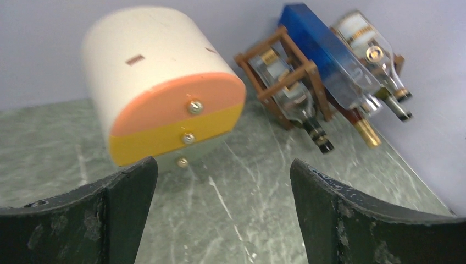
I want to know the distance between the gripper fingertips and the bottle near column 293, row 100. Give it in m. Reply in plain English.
Straight-line range from the fingertips to the bottle near column 293, row 100: 0.364m.
